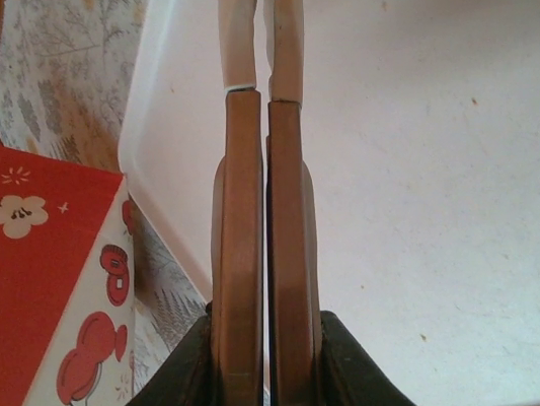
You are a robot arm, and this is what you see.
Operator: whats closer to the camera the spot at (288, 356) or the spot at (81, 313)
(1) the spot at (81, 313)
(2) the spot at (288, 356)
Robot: (2)
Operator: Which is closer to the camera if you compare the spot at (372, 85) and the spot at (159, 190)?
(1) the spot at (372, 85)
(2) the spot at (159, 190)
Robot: (1)
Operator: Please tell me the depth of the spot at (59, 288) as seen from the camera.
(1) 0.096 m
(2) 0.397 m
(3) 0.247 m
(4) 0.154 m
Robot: (3)
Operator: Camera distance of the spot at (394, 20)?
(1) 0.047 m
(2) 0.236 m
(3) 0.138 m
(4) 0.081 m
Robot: (3)
